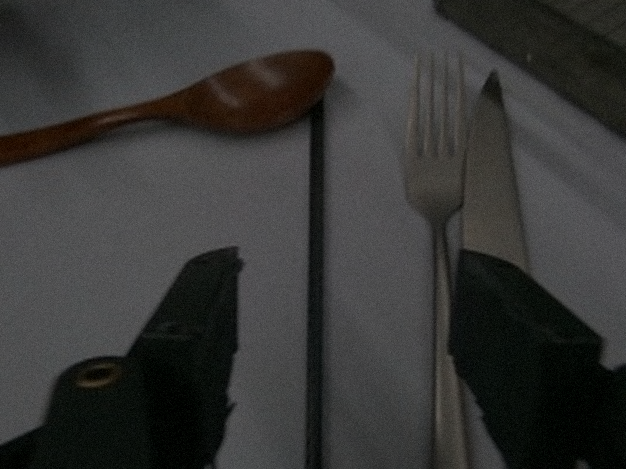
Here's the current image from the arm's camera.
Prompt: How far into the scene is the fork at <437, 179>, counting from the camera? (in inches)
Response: 8 inches.

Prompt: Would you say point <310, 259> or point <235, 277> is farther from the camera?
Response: Point <310, 259>.

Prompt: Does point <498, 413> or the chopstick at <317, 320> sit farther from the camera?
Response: The chopstick at <317, 320>.

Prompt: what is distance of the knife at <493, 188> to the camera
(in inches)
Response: 7 inches.

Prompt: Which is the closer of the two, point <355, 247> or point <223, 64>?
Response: Point <355, 247>.

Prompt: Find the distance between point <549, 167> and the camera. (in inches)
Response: 8 inches.

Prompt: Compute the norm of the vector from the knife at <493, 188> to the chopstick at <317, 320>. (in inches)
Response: 3 inches.

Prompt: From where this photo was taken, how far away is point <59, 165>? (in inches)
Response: 9 inches.

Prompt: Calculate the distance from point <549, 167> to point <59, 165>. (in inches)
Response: 8 inches.

